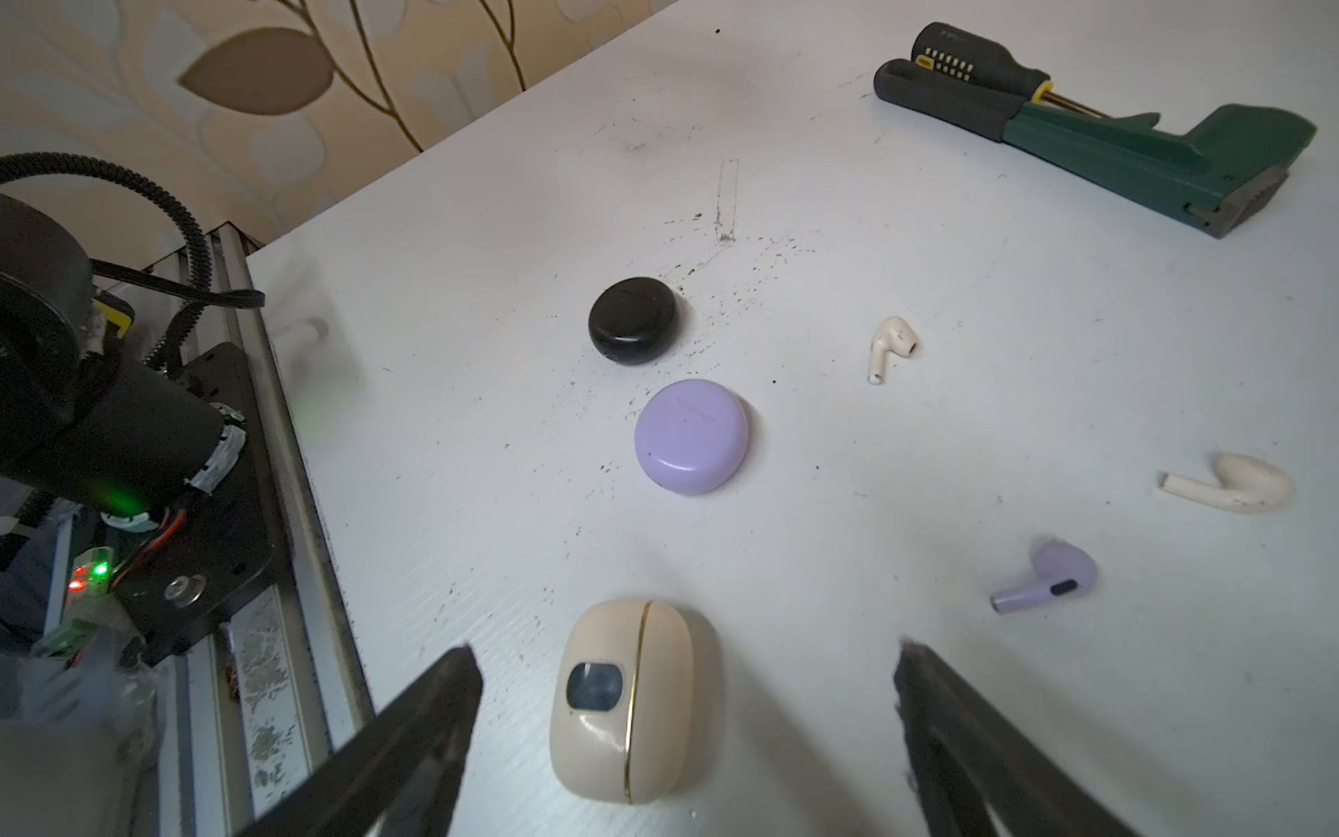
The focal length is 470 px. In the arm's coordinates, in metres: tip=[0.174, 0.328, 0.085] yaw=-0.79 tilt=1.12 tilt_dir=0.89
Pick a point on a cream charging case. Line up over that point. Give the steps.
Cream charging case: at (623, 696)
Where the gripper would land: (730, 721)
Gap right in the image: about -0.029 m
Gap up in the image: about 0.003 m
Image right, in the arm's axes = (cos(yaw), sin(yaw)) = (cos(-0.79), sin(-0.79)) = (0.704, -0.710)
Image up, in the arm's axes = (-sin(yaw), cos(yaw)) = (0.710, 0.704)
Move = gap right * image right + gap up * image up = -0.029 * (0.704, -0.710) + 0.003 * (0.710, 0.704) = (-0.018, 0.023) m
Goal = tip + move = (0.174, 0.328) + (-0.018, 0.023) = (0.156, 0.351) m
Distance to move = sqrt((-0.018)^2 + 0.023^2) = 0.029 m
Lined up before the move (within 0.02 m)? 0.029 >= 0.02, so no
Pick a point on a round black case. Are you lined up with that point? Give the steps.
Round black case: at (634, 319)
Where the gripper would land: (730, 721)
Gap right in the image: about -0.038 m
Gap up in the image: about 0.162 m
Image right, in the arm's axes = (cos(yaw), sin(yaw)) = (cos(-0.79), sin(-0.79)) = (0.704, -0.710)
Image up, in the arm's axes = (-sin(yaw), cos(yaw)) = (0.710, 0.704)
Move = gap right * image right + gap up * image up = -0.038 * (0.704, -0.710) + 0.162 * (0.710, 0.704) = (0.088, 0.141) m
Goal = tip + move = (0.174, 0.328) + (0.088, 0.141) = (0.262, 0.469) m
Distance to move = sqrt(0.088^2 + 0.141^2) = 0.166 m
Lined up (within 0.02 m)? 0.166 >= 0.02, so no
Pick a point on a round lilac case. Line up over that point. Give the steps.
Round lilac case: at (692, 434)
Where the gripper would land: (730, 721)
Gap right in the image: about -0.008 m
Gap up in the image: about 0.093 m
Image right, in the arm's axes = (cos(yaw), sin(yaw)) = (cos(-0.79), sin(-0.79)) = (0.704, -0.710)
Image up, in the arm's axes = (-sin(yaw), cos(yaw)) = (0.710, 0.704)
Move = gap right * image right + gap up * image up = -0.008 * (0.704, -0.710) + 0.093 * (0.710, 0.704) = (0.060, 0.071) m
Goal = tip + move = (0.174, 0.328) + (0.060, 0.071) = (0.234, 0.399) m
Distance to move = sqrt(0.060^2 + 0.071^2) = 0.093 m
Lined up before the move (within 0.02 m)? 0.093 >= 0.02, so no
